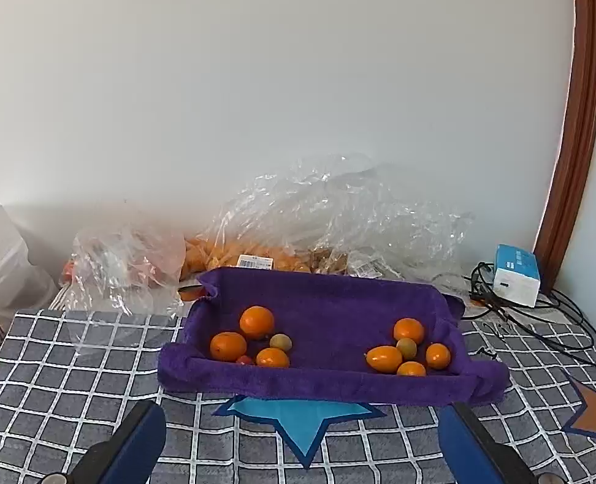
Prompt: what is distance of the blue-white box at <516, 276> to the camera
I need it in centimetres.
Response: Its depth is about 58.6 centimetres.

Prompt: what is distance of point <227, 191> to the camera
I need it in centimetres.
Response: Its depth is about 65.0 centimetres.

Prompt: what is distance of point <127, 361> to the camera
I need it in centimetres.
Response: Its depth is about 40.2 centimetres.

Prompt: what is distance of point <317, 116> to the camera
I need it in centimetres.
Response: Its depth is about 61.8 centimetres.

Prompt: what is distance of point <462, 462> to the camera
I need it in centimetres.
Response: Its depth is about 8.5 centimetres.

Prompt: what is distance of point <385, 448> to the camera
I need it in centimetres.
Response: Its depth is about 32.0 centimetres.

